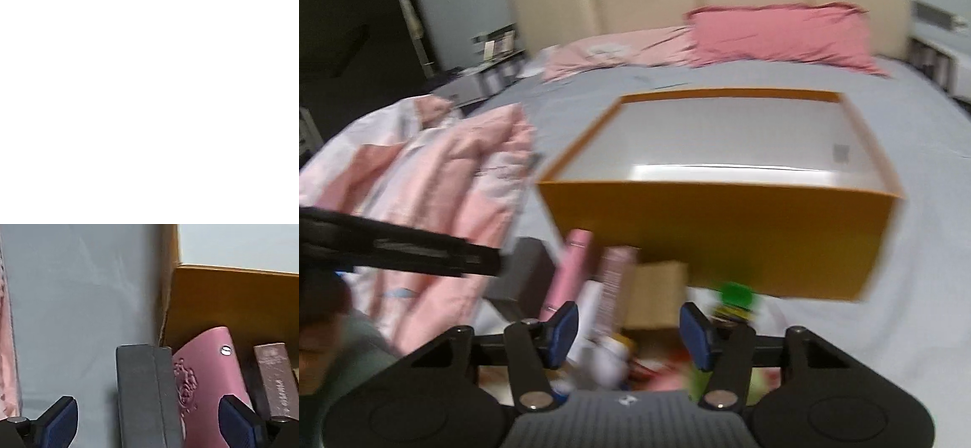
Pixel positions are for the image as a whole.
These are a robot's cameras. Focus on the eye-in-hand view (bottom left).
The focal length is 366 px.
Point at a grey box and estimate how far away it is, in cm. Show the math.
Location: (148, 410)
Edge pixels: (118, 415), (179, 410)
Apparent span = sqrt((179 - 118)**2 + (415 - 410)**2) = 61 px
Actual span ~ 3.5 cm
Depth = focal length * actual span / apparent span = 366 * 3.5 / 61 = 21.0 cm
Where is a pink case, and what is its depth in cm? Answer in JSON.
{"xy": [208, 395], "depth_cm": 21.5}
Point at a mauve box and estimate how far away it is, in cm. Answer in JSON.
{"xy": [277, 383], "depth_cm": 22.8}
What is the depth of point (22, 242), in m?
0.360
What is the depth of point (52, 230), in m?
0.373
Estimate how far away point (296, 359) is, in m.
0.263
